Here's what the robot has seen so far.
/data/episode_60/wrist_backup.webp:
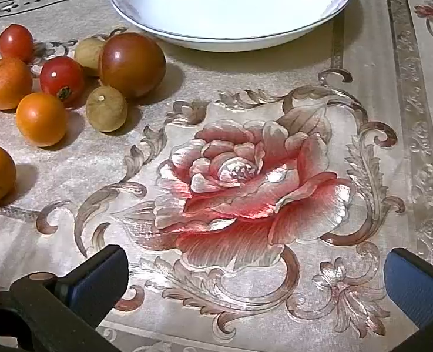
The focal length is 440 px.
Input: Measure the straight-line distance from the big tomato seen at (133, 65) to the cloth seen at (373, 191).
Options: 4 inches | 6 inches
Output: 6 inches
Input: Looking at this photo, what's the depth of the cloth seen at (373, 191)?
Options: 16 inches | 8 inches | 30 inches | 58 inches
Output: 8 inches
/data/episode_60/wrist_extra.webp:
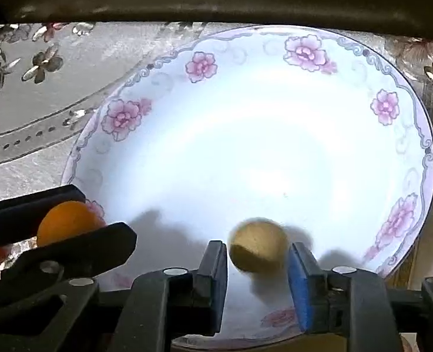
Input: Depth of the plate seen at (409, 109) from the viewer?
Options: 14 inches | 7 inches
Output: 7 inches
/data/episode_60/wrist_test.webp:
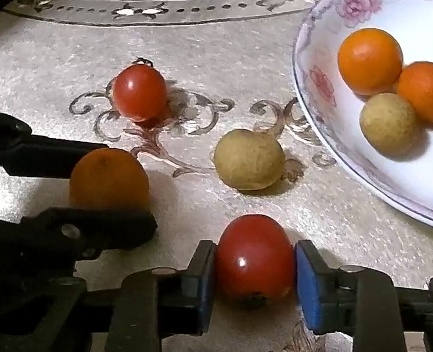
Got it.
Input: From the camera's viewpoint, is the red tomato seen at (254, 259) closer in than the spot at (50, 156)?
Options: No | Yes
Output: Yes
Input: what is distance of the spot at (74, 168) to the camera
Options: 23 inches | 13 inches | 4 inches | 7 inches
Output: 7 inches
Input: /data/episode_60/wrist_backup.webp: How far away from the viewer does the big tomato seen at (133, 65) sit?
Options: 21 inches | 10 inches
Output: 10 inches
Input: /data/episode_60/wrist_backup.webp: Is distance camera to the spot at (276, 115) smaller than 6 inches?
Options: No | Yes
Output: No
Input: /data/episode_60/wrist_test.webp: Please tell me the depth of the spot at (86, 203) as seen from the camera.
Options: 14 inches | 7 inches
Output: 7 inches
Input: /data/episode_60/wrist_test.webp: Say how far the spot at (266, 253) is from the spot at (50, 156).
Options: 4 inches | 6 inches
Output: 4 inches
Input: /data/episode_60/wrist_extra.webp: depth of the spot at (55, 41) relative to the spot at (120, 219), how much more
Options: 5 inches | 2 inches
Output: 5 inches
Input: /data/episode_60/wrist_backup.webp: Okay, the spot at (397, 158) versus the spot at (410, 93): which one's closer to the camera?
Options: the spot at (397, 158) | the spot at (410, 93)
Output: the spot at (397, 158)
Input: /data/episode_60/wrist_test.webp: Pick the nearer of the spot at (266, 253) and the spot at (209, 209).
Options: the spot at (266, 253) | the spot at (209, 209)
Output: the spot at (266, 253)
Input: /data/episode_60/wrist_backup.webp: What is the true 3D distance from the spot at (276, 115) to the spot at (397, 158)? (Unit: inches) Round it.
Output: 3 inches
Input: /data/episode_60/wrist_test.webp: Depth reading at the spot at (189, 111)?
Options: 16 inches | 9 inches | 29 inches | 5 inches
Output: 9 inches
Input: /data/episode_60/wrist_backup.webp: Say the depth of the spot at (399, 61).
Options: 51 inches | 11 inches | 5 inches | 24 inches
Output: 11 inches
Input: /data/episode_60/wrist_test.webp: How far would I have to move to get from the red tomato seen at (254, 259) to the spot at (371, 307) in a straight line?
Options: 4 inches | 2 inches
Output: 2 inches
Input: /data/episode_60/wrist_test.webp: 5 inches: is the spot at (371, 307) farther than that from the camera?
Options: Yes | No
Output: No
